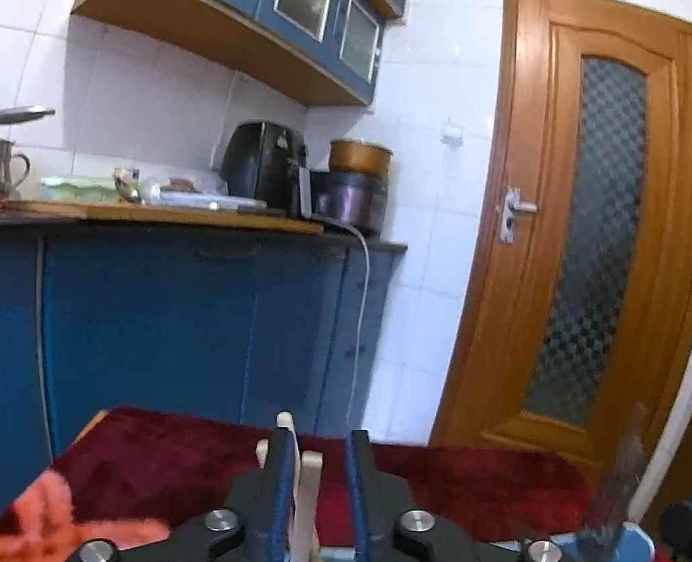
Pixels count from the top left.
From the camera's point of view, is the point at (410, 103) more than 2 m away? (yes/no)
No.
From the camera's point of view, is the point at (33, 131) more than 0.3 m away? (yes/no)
Yes.
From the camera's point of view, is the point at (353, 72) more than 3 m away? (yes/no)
No.
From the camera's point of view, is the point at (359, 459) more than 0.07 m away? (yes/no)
Yes.
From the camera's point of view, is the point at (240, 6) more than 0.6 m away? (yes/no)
Yes.
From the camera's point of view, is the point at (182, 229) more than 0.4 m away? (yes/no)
Yes.
